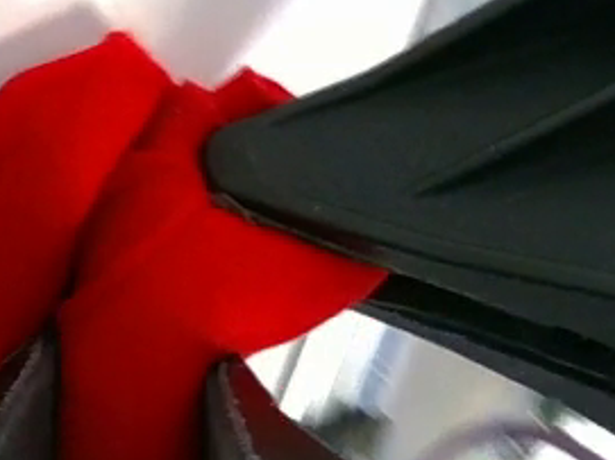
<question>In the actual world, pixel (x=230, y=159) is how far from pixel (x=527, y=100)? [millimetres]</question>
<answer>It's about 47 millimetres.</answer>
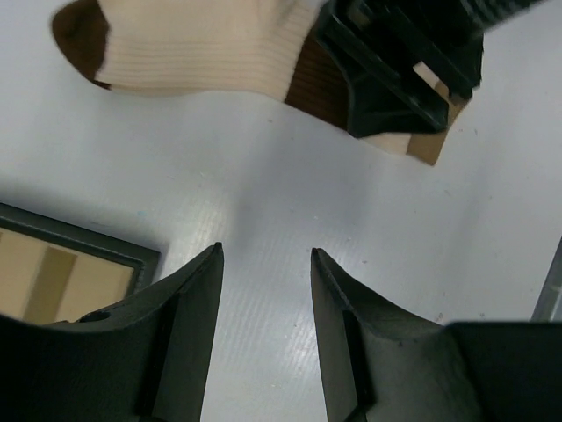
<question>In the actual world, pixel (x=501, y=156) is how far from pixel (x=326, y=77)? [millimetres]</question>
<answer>It's about 169 millimetres.</answer>
